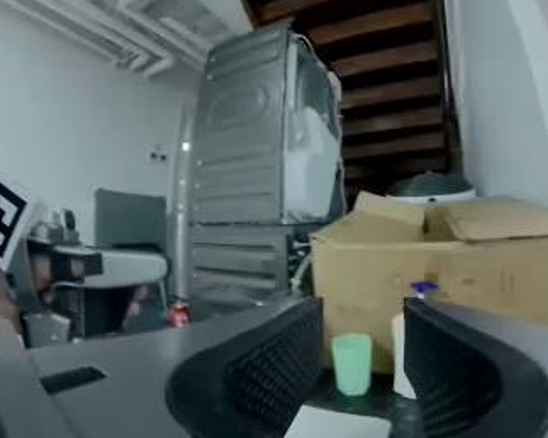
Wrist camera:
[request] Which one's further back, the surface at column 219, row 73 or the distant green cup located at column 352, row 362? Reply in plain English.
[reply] Farther: the surface at column 219, row 73
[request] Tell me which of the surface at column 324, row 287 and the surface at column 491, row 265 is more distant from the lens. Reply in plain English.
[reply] Probably the surface at column 324, row 287.
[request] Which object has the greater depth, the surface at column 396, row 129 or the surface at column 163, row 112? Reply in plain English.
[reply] That's the surface at column 163, row 112.
